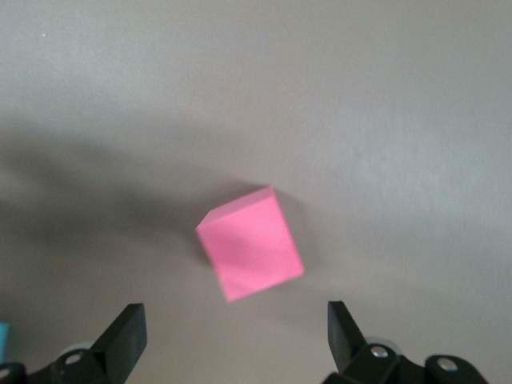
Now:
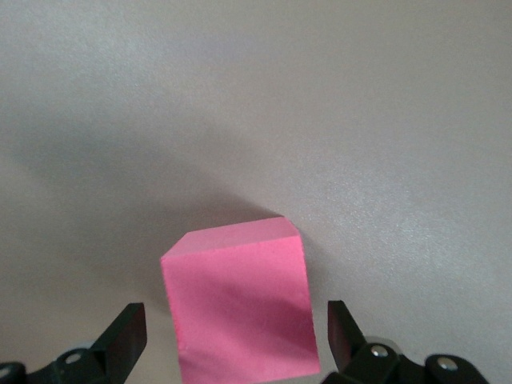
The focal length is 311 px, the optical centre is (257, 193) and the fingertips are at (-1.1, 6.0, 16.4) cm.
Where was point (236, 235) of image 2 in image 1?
[238, 205]
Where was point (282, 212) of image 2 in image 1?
[268, 182]
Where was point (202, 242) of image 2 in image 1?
[218, 214]
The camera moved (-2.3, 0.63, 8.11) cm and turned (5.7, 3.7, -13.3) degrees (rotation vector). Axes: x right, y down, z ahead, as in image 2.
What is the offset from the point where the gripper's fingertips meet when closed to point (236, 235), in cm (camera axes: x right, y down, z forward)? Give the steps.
In image 1: (238, 205)
Lens distortion: small
Corrected for the turn = (238, 205) rotated by (-5.7, -3.7, 13.3) degrees = (212, 229)
Disparity in x = 212 - 236 = -24 px
Pixels from centre = 212 - 257 = -45 px
Depth = (focal length × move right - pixels from centre × move ahead) / disparity = (311 × (-2.3) - (-45) × 8.11) / (-24) = (-715.3 - (-364.95)) / (-24) = -350.35 / (-24) = 14.6 cm
Right of the camera = (x - centre x) × depth / focal length = (236 - 257) × 14.6 / 311 = -1.0 cm
Down from the camera = (y - centre y) × depth / focal length = (235 - 193) × 14.6 / 311 = 2.0 cm
From the fingertips = (right, down, depth) - fingertips = (-1.0, 2.0, 14.6) - (-1.1, 6.0, 16.4) = (0.1, -4.0, -1.8) cm
Between the fingers? no
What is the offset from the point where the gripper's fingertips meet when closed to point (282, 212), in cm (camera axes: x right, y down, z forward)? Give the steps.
In image 1: (268, 182)
Lens distortion: small
Corrected for the turn = (268, 182) rotated by (-5.7, -3.7, 13.3) degrees = (247, 213)
Disparity in x = 247 - 282 = -35 px
Pixels from centre = 247 - 257 = -10 px
Depth = (focal length × move right - pixels from centre × move ahead) / disparity = (311 × (-2.3) - (-10) × 8.11) / (-35) = (-715.3 - (-81.1)) / (-35) = -634.2 / (-35) = 18.1 cm
Right of the camera = (x - centre x) × depth / focal length = (282 - 257) × 18.1 / 311 = 1.5 cm
Down from the camera = (y - centre y) × depth / focal length = (212 - 193) × 18.1 / 311 = 1.1 cm
From the fingertips = (right, down, depth) - fingertips = (1.5, 1.1, 18.1) - (-1.1, 6.0, 16.4) = (2.6, -4.9, 1.7) cm
Between the fingers? no
